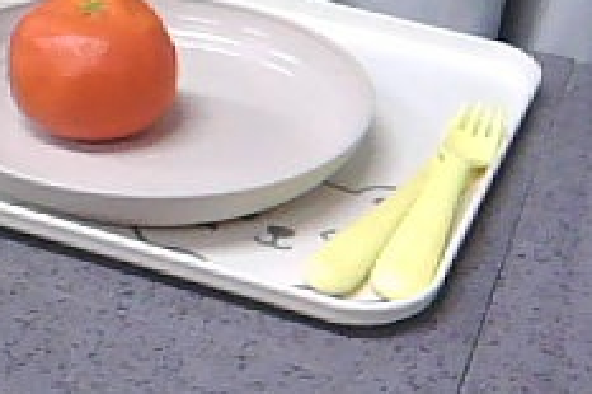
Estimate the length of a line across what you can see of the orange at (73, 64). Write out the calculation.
Physical span: about 6.8 cm
Edges: (8, 64), (176, 64)
Span in pixels = 176 - 8 = 168 px
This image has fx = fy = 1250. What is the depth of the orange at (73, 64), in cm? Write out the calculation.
Distance from the camera = focal length * physical span / span in pixels = 1250 * 6.8 / 168 = 50.6 cm
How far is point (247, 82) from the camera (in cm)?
61.2
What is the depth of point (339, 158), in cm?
51.3
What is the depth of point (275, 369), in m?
0.429
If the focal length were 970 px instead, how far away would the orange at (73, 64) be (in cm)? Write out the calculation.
Distance from the camera = focal length * physical span / span in pixels = 970 * 6.8 / 168 = 39.3 cm
